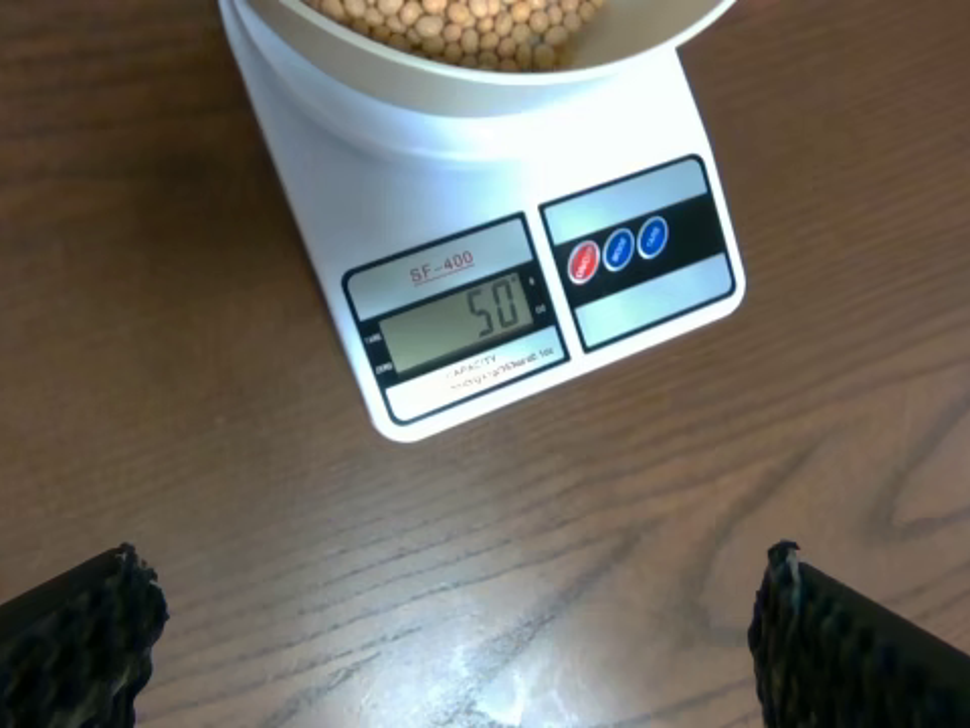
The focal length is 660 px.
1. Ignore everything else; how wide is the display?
0.8 inches
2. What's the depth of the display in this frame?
8.9 inches
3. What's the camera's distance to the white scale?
9.0 inches
